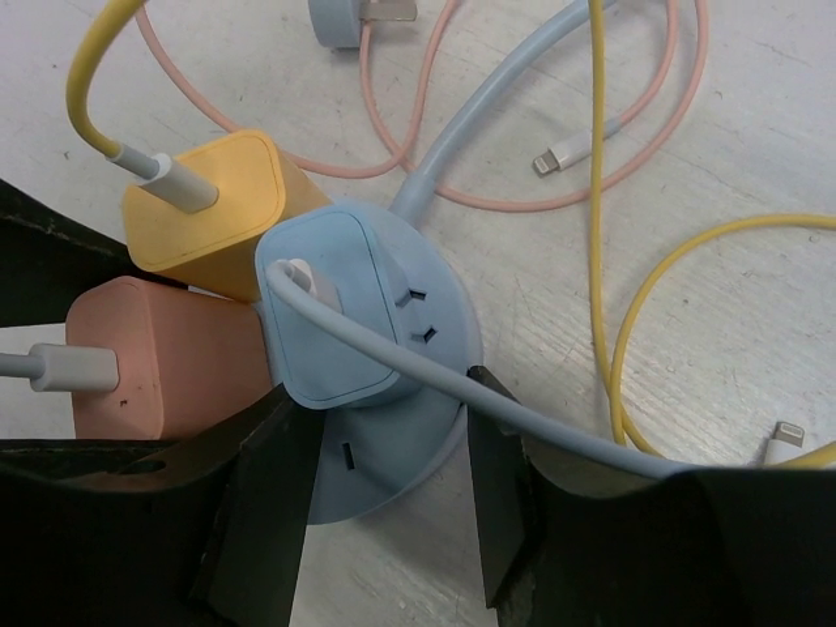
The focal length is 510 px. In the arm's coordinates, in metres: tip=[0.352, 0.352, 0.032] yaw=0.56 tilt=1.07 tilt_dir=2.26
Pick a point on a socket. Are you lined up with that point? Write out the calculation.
Socket: at (406, 451)
Going straight down, the gripper lands at: (396, 378)
Gap right in the image ≈ 0.005 m
Gap up in the image ≈ -0.020 m
Image right, in the arm's axes = (cos(yaw), sin(yaw)) = (cos(0.56), sin(0.56)) = (0.847, 0.531)
Image up, in the arm's axes = (-sin(yaw), cos(yaw)) = (-0.531, 0.847)
Move = gap right × image right + gap up × image up = 0.005 × (0.847, 0.531) + (-0.020) × (-0.531, 0.847) = (0.015, -0.014) m
Goal = tip + move = (0.352, 0.352) + (0.015, -0.014) = (0.367, 0.338) m
Distance to move = √(0.015² + (-0.014)²) = 0.021 m
Lined up (within 0.02 m)? 0.021 ≥ 0.02, so no
